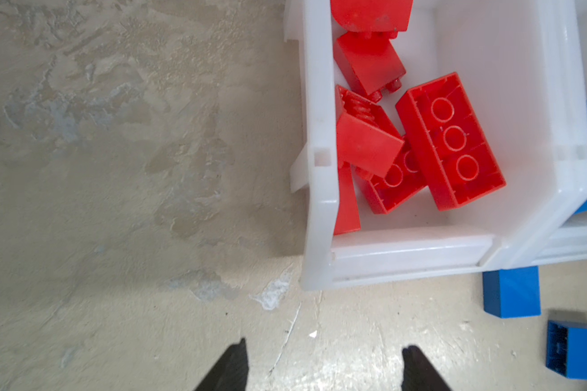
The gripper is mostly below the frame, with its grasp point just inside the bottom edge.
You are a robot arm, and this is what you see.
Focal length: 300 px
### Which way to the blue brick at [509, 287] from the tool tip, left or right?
right

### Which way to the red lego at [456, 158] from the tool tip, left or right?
right

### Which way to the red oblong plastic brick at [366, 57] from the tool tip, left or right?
right

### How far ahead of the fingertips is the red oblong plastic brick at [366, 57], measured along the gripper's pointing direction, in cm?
~14.1 cm

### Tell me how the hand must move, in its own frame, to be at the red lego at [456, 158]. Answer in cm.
right by 7.0 cm / up by 3.1 cm / forward by 8.9 cm

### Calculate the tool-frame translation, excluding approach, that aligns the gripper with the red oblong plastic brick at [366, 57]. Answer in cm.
right by 2.6 cm / up by 7.4 cm

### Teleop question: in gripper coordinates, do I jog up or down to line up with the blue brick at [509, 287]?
down

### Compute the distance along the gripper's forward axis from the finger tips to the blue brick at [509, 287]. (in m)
~0.089 m

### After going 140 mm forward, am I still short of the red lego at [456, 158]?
no

